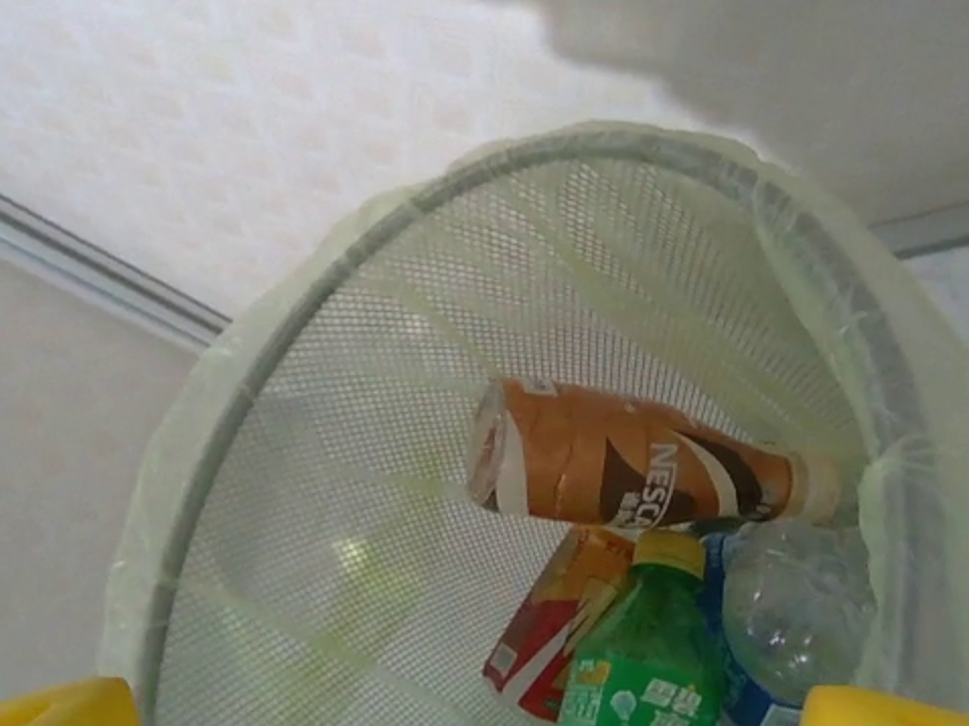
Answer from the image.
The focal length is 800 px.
If you swept your gaze across the photo from one side edge to the other, which edge, left or right, should you start from to reach the yellow cap at column 669, row 552 as late as possible? Answer in JSON.
Answer: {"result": "left"}
Swinging the camera to the right, is the brown-labelled bottle at column 639, row 461 lost from view earlier or later than the middle of the current shot? Answer in JSON.
Answer: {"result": "later"}
If this photo were rotated 360 degrees, which side would the yellow cap at column 669, row 552 be on, left or right? Answer in JSON.
Answer: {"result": "right"}
